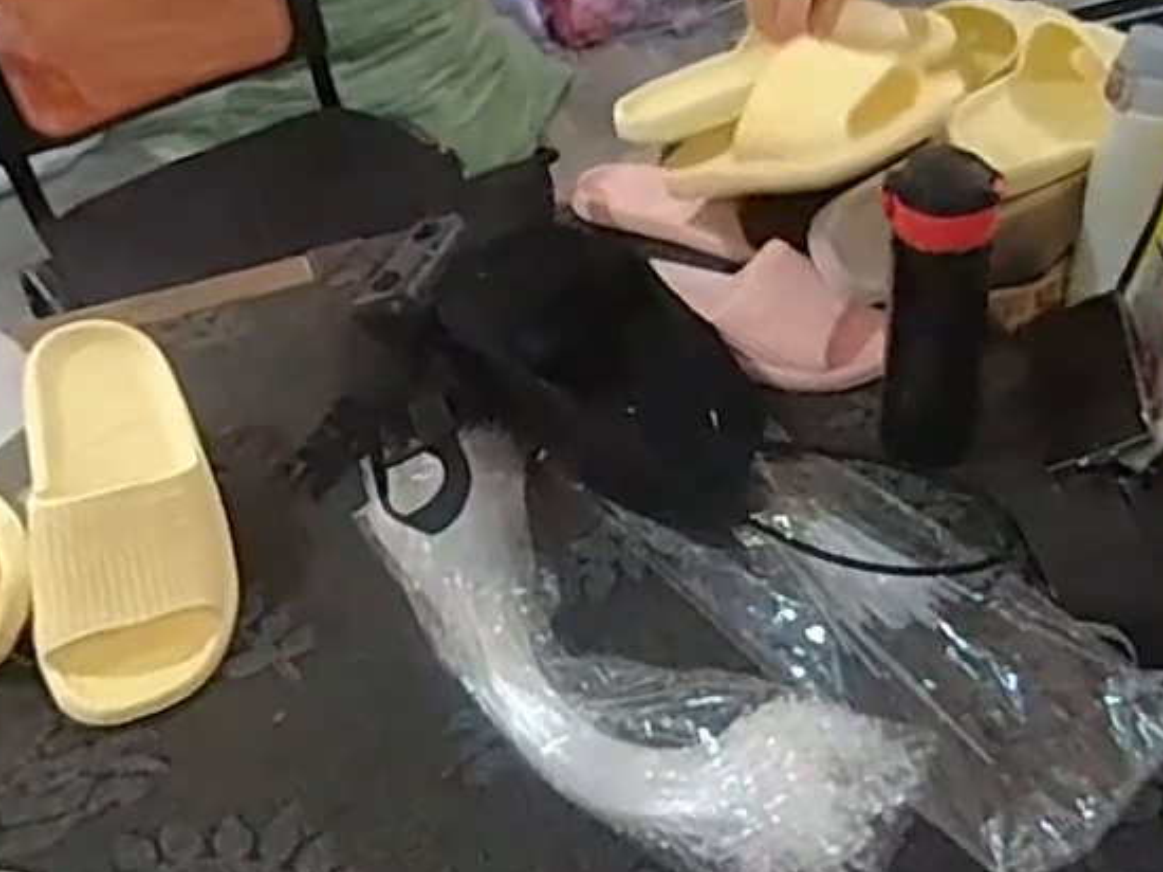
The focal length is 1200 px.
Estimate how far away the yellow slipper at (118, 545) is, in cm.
71.5
